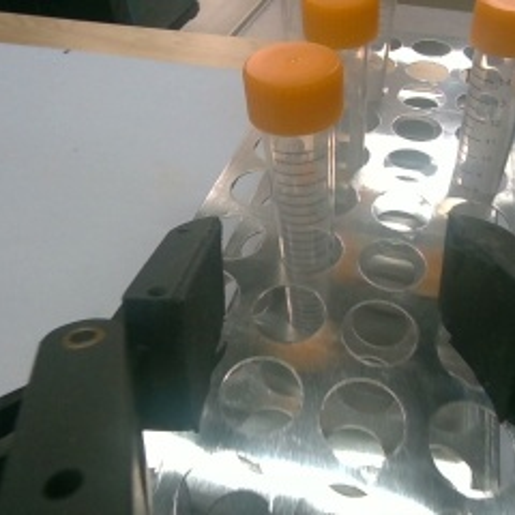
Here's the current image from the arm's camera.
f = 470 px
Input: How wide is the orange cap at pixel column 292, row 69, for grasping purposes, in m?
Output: 0.021 m.
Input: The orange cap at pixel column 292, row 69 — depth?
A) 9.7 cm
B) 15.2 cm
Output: A) 9.7 cm
